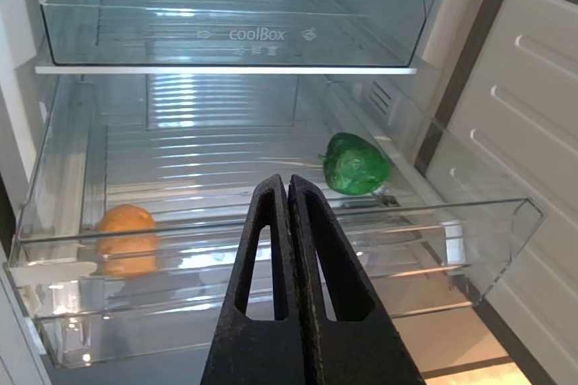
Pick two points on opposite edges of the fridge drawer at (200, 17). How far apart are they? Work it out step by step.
Real size: about 43.6 cm
Opposite edges: (43, 17), (427, 17)
Apparent size = 427 - 43 = 384 px
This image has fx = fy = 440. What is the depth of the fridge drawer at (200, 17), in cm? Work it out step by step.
Depth = focal length * real size / apparent size = 440 * 43.6 / 384 = 50.0 cm
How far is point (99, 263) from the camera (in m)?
0.309
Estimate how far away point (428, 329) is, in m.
1.049
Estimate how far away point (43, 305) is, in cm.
32.3
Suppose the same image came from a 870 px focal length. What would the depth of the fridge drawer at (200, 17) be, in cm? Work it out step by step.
Depth = focal length * real size / apparent size = 870 * 43.6 / 384 = 98.8 cm
